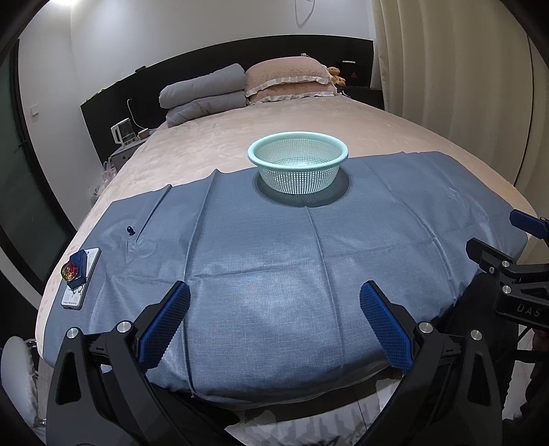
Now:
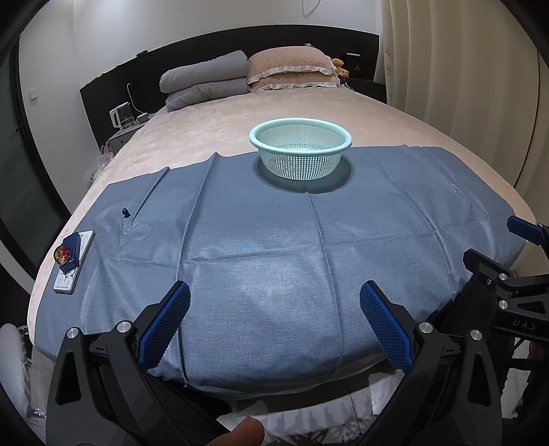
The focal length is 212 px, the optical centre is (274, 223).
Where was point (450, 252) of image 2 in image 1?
[450, 258]
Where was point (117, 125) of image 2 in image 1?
[119, 141]
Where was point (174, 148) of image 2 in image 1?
[176, 165]
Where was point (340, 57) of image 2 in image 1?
[336, 65]
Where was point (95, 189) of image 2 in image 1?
[99, 206]
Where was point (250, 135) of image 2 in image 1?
[248, 152]
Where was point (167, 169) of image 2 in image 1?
[169, 186]
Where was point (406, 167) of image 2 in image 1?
[403, 174]
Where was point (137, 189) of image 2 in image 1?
[141, 206]
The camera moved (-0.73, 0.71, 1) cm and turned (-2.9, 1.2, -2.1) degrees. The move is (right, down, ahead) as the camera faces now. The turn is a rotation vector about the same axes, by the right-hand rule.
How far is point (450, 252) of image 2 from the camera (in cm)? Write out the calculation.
Same point in image 1: (450, 258)
Lens distortion: too large to triangulate
Depth by eye: about 26.0 cm
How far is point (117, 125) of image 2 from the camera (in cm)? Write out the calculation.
Same point in image 1: (119, 141)
Lens distortion: too large to triangulate
Depth by eye: about 127.9 cm
